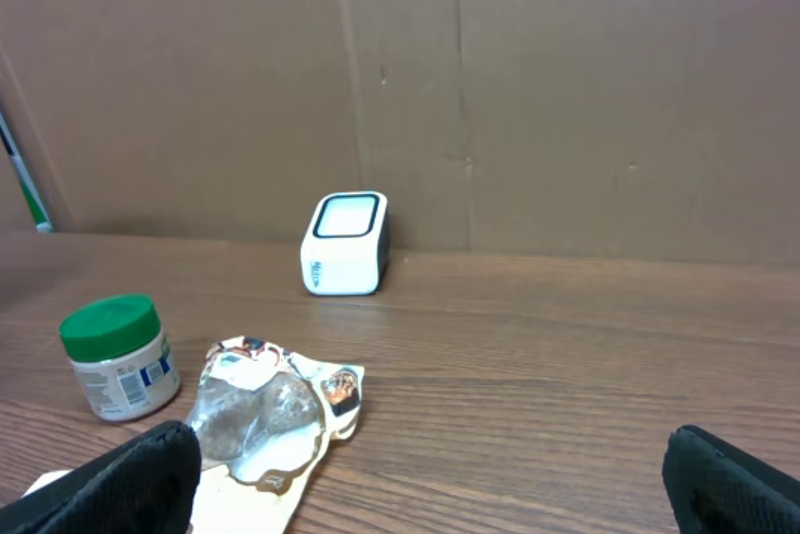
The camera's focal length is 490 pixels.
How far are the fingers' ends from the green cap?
About 37.0 cm straight-line.
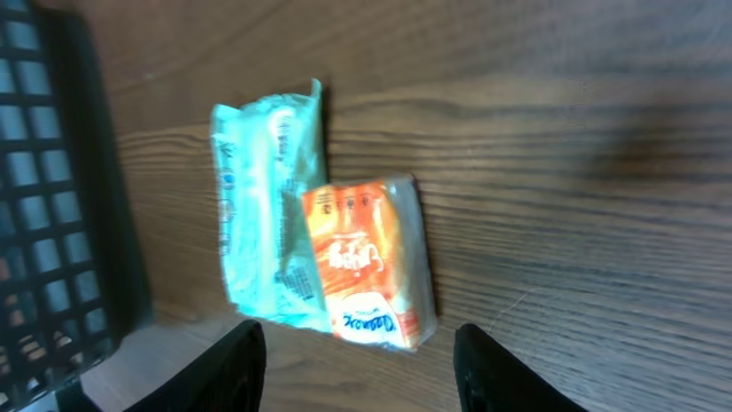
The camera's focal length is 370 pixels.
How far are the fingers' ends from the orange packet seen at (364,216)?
About 7.0 cm straight-line.
